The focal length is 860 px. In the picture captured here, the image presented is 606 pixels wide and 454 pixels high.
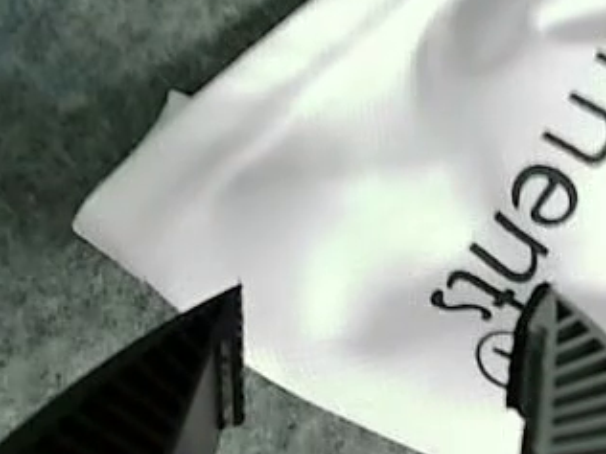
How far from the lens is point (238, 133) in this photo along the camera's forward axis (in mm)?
179

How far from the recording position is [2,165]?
0.181 metres

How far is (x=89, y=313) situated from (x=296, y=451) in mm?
51

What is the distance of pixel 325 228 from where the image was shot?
177mm

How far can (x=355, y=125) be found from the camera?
7.15 inches

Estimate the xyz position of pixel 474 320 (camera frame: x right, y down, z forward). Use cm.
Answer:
(3.5, 1.9, 17.7)

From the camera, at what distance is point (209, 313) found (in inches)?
4.90

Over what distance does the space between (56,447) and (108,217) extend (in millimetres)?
86

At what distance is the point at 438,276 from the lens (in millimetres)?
179

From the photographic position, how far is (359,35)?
0.184 metres

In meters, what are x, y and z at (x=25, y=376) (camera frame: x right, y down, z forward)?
(-0.056, 0.030, 0.177)

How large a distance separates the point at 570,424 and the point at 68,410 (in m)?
0.057

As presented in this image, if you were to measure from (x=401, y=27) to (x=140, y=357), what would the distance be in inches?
4.06

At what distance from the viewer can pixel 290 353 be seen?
0.175 m

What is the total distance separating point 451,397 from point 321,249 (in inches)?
1.54

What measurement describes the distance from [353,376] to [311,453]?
0.064ft

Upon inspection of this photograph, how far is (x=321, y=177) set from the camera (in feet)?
0.586

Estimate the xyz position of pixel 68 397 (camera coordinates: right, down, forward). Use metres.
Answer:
(-0.027, 0.020, 0.102)
